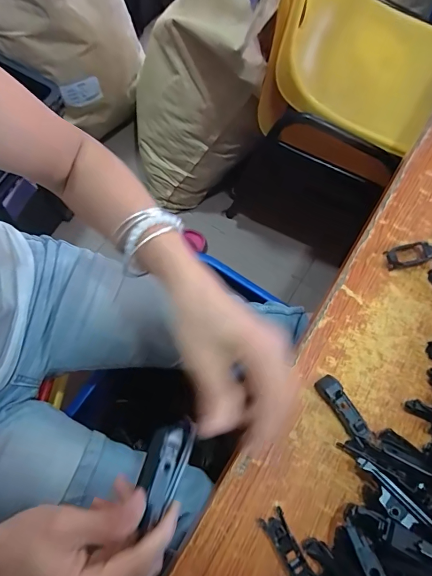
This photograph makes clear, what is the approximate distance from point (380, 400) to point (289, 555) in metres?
0.155

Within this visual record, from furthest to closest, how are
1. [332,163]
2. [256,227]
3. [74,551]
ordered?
1. [256,227]
2. [332,163]
3. [74,551]

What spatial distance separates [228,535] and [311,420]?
0.385ft

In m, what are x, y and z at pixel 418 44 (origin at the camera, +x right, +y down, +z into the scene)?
(0.385, -0.459, 0.721)

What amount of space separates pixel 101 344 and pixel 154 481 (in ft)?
0.863

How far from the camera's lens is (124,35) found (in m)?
0.901

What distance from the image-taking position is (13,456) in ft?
1.281

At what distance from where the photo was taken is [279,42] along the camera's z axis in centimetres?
59.9

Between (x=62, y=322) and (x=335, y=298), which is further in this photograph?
(x=62, y=322)

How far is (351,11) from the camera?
0.691 metres

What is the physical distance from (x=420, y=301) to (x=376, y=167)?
40.0 centimetres

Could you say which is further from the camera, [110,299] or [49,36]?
[49,36]

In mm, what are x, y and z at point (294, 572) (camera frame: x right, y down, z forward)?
(63, 228, 278)

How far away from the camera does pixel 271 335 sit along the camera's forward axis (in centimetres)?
25.4

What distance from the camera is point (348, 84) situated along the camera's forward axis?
72.9cm

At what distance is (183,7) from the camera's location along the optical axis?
746mm

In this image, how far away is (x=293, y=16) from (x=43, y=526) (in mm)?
661

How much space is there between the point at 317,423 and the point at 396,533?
9.9cm

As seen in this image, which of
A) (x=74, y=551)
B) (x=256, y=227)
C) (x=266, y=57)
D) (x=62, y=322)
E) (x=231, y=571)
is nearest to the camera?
(x=74, y=551)

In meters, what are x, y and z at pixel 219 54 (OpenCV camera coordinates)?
(0.007, -0.384, 0.647)

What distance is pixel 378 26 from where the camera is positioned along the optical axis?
0.708 metres

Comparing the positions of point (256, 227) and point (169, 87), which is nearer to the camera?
point (169, 87)

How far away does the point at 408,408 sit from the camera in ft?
1.060
